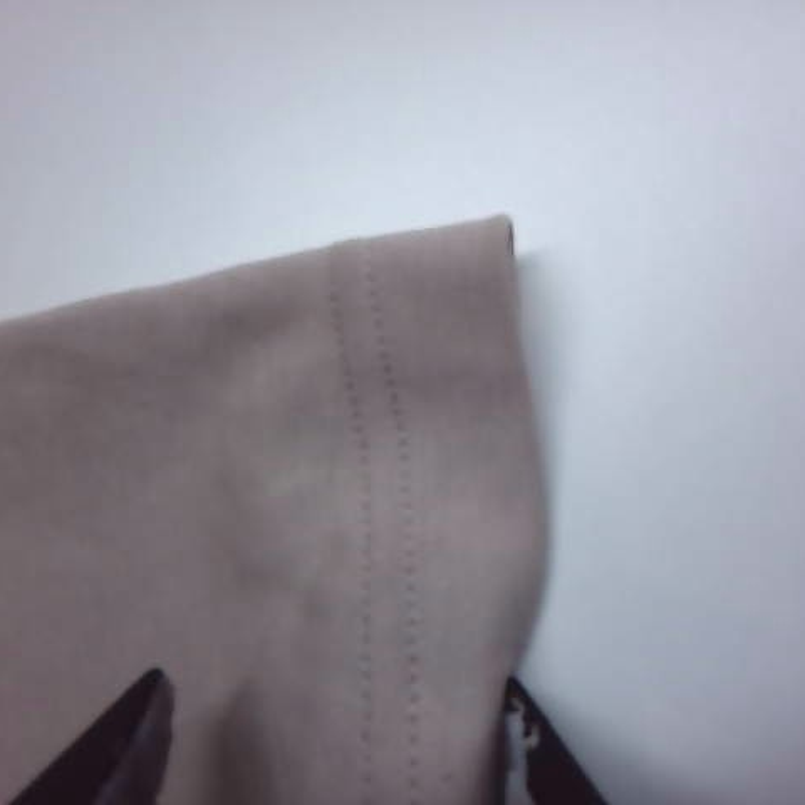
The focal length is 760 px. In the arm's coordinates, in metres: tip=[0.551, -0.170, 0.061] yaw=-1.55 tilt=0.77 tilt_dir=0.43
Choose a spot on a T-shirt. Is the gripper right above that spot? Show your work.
T-shirt: pixel (389, 537)
Where the gripper would land: (354, 687)
Error right in the image ≈ 0.004 m
Error up in the image ≈ 0.019 m
Image right, in the arm's axes = (cos(yaw), sin(yaw)) = (cos(-1.55), sin(-1.55)) = (0.021, -1.000)
Image up, in the arm's axes = (-sin(yaw), cos(yaw)) = (1.000, 0.021)
Move = error right * image right + error up * image up = 0.004 * (0.021, -1.000) + 0.019 * (1.000, 0.021) = (0.019, -0.004) m
New position = tip + move = (0.551, -0.170) + (0.019, -0.004) = (0.570, -0.174) m
Length of the move = sqrt(0.019^2 + (-0.004)^2) = 0.019 m
Lined up (within 0.02 m)? 0.019 < 0.02, so yes
